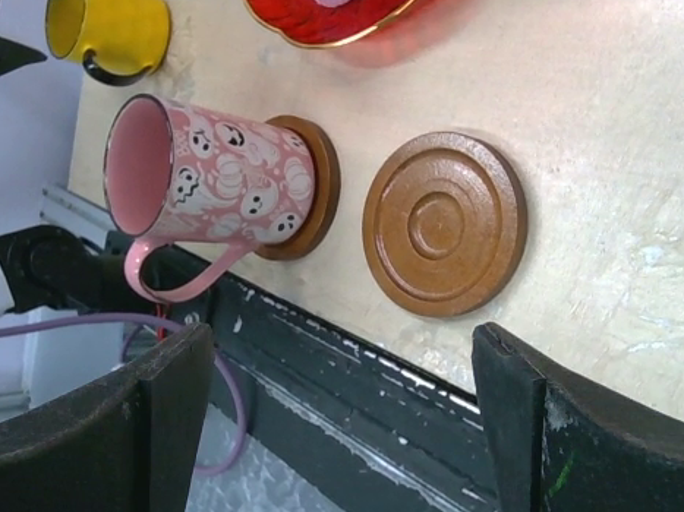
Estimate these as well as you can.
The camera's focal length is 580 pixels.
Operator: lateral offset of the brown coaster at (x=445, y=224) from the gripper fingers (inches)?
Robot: right: 2.4 in
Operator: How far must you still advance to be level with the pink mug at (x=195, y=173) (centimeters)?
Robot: about 17.1 cm
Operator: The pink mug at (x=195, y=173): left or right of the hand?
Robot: left
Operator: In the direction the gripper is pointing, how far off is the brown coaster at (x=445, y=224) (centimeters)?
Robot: about 15.5 cm
